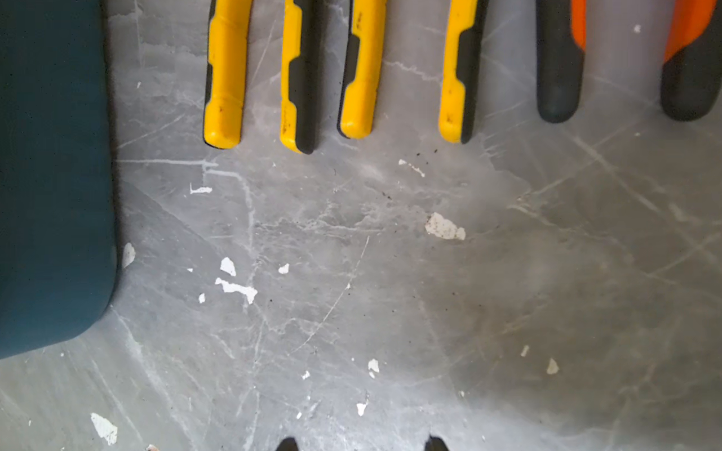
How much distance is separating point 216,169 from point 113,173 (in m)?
0.07

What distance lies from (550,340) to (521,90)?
0.08 m

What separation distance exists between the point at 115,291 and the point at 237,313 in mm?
80

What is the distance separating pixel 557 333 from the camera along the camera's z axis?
13.0 centimetres

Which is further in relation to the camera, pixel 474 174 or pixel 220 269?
pixel 220 269

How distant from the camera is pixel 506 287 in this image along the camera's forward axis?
0.14m

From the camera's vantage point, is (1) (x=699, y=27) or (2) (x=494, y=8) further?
(2) (x=494, y=8)

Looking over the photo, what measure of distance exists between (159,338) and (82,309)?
0.04 m

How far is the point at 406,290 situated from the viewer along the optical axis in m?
0.15

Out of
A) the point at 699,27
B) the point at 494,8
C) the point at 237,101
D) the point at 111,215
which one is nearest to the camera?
the point at 699,27

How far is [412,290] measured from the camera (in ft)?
0.48

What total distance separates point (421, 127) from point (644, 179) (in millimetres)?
75

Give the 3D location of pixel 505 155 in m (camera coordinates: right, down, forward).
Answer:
(0.052, -0.023, 0.139)

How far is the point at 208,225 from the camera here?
0.597 feet

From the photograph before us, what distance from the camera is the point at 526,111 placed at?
0.452 feet

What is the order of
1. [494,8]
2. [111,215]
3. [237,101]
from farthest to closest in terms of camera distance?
[111,215] > [237,101] > [494,8]

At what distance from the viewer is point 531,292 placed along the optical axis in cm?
13.3

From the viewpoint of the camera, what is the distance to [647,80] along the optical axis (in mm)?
126

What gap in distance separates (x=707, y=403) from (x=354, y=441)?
0.386 feet

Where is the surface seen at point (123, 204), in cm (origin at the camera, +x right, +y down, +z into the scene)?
(-12.8, -1.0, 20.2)

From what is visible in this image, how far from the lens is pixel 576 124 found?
0.13 metres

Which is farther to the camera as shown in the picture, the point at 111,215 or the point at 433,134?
the point at 111,215

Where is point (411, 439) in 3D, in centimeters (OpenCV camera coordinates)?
(1.9, 7.7, 14.3)
